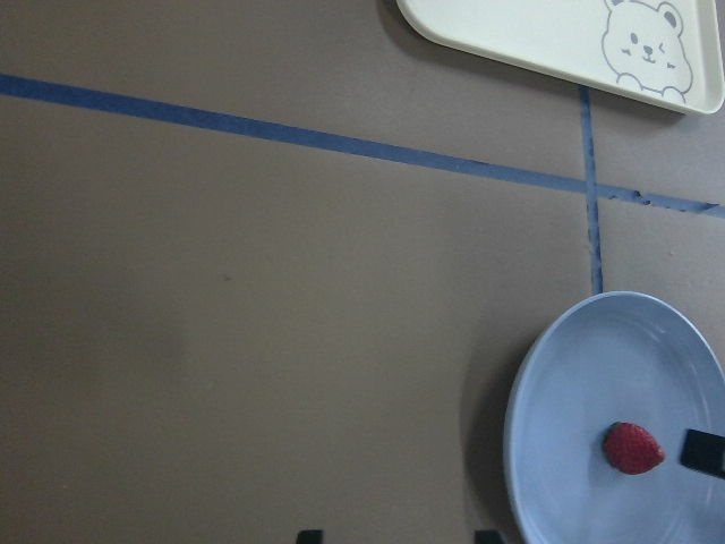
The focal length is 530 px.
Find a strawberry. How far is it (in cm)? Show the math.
Pixel: (632, 450)
Edge pixels: (614, 466), (648, 432)
Span in the image = √((648 - 614)² + (466 - 432)²) = 48 px
Actual span ≈ 3.0 cm
Distance from the camera = focal length × actual span / span in the image = 530 × 3.0 / 48 = 33.1 cm
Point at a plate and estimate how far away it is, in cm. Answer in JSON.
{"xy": [623, 357], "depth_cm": 36.4}
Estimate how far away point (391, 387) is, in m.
0.295
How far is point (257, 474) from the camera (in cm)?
26.1
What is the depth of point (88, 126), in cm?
25.0
